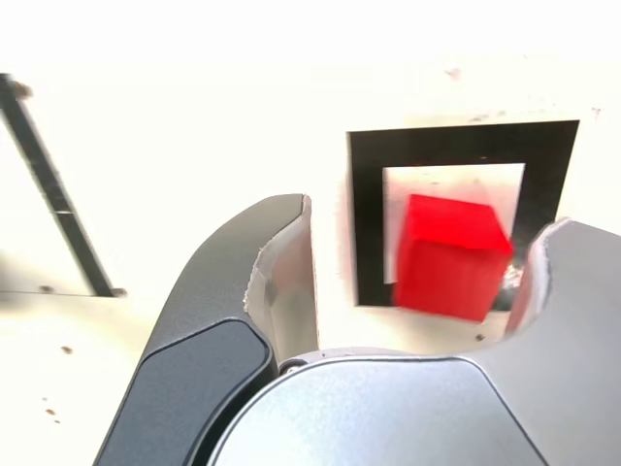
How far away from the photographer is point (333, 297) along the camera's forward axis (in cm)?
23.1

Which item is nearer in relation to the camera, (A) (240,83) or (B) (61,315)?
(A) (240,83)

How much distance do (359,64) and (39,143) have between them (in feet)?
0.603

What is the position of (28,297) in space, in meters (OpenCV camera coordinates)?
(-0.215, 0.049, 0.289)

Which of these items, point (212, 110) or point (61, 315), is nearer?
point (212, 110)

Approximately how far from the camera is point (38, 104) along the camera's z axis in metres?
0.201

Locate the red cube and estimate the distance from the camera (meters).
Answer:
[449,253], 0.157 meters

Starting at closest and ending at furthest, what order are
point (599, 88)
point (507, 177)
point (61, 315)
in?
point (599, 88) < point (507, 177) < point (61, 315)

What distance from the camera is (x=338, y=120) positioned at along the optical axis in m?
0.176

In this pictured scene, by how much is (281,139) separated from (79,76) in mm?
107

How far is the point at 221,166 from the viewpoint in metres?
0.199

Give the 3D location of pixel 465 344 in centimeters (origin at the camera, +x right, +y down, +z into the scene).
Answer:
(9.7, 6.8, 23.1)

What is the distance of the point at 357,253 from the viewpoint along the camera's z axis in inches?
8.33

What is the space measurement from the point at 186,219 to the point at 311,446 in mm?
190

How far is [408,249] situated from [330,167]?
5.6cm

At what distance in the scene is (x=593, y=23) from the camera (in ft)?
0.459

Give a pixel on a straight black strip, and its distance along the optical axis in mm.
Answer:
[53,199], 233 mm

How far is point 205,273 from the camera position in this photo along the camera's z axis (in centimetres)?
8.5

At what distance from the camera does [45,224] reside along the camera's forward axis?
0.806 ft
